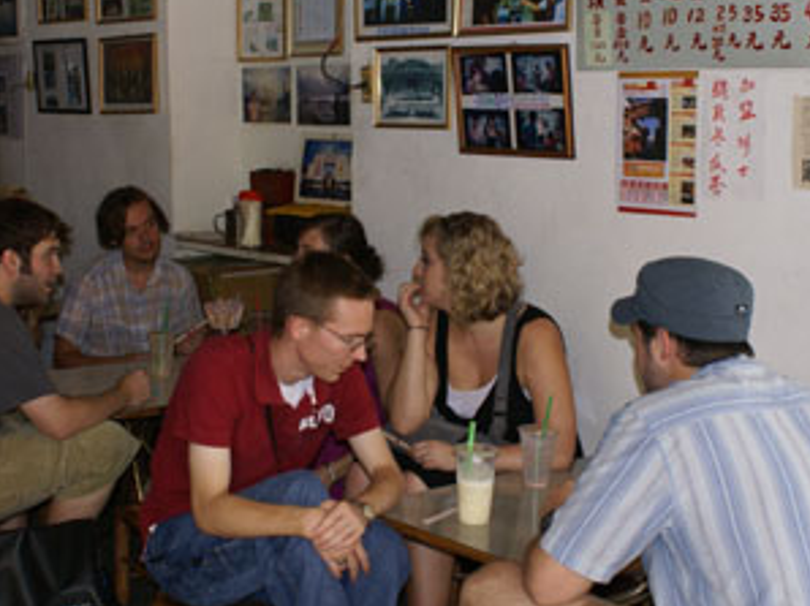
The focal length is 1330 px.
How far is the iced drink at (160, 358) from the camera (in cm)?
420.0
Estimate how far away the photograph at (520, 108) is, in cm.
349.6
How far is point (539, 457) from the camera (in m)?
2.96
